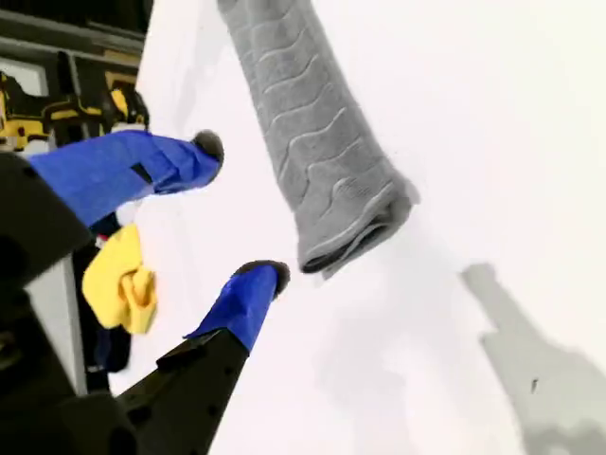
[INFO] the yellow cloth @ (117,280) distance from lens: 83.6cm
[INFO] the folded towel @ (317,142) to point (7,129) straight line: 60.9cm
[INFO] camera range to point (548,329): 19.1cm
